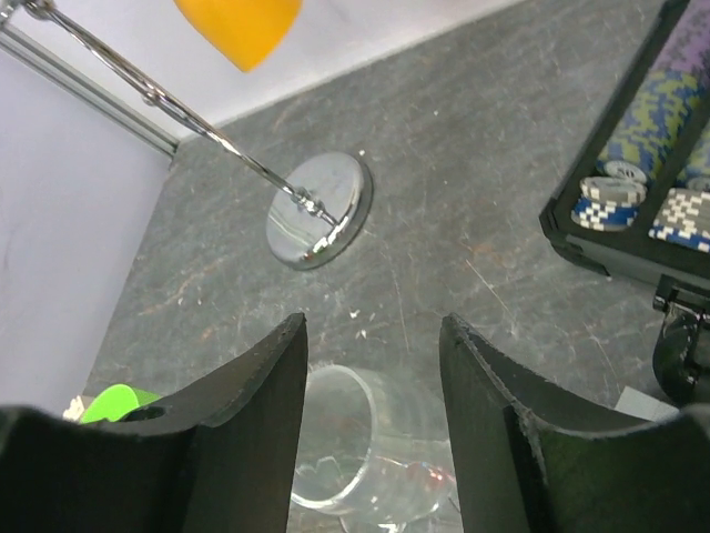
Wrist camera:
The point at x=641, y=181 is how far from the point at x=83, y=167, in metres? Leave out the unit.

0.854

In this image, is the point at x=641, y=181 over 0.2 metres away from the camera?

Yes

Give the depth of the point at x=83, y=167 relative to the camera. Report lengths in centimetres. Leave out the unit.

84.2

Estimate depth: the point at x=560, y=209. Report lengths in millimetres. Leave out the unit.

321

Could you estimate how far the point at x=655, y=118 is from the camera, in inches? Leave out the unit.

11.4

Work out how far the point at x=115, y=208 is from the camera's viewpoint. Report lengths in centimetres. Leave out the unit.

87.8

